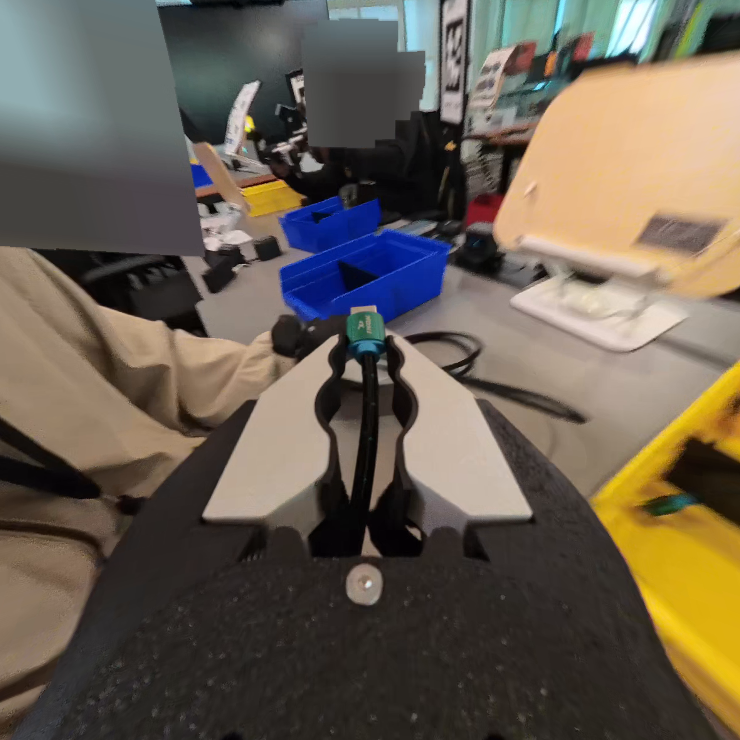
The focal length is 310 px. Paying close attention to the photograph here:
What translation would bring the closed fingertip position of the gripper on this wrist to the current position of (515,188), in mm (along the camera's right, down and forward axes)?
(250, -297, 381)

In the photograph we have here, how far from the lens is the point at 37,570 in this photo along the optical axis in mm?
220

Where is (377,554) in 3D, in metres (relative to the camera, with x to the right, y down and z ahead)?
(0.007, 0.180, 0.302)

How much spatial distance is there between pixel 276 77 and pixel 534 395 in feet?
13.69

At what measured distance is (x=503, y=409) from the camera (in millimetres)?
419

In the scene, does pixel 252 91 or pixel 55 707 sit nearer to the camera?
pixel 55 707

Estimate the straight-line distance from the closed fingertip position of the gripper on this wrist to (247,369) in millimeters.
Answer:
338

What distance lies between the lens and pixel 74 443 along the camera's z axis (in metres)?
0.26

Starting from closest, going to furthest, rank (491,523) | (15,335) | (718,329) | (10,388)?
(491,523)
(10,388)
(15,335)
(718,329)

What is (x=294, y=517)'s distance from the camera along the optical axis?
6.7 cm

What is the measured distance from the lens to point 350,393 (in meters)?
0.48

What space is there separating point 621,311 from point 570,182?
23.5 centimetres

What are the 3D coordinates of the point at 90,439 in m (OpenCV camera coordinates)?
(-0.250, 0.062, 0.278)

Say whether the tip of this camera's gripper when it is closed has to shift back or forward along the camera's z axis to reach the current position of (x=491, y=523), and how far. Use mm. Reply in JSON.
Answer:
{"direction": "back", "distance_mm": 90}

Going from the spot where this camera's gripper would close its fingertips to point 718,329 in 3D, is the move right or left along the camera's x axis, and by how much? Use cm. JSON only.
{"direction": "right", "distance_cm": 53.9}

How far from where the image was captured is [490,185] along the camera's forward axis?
3278mm

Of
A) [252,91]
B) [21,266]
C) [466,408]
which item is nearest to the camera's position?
[466,408]

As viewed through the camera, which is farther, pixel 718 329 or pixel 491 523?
pixel 718 329

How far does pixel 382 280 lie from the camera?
0.54 meters

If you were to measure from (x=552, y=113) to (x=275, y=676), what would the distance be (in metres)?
0.69

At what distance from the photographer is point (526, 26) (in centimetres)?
482.0

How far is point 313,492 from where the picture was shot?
6.8 cm

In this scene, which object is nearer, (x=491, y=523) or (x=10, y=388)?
(x=491, y=523)

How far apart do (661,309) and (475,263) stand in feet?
1.15

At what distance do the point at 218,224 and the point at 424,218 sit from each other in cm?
86.8

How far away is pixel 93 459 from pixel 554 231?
64.2cm

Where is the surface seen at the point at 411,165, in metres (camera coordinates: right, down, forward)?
(0.177, -0.873, 1.323)
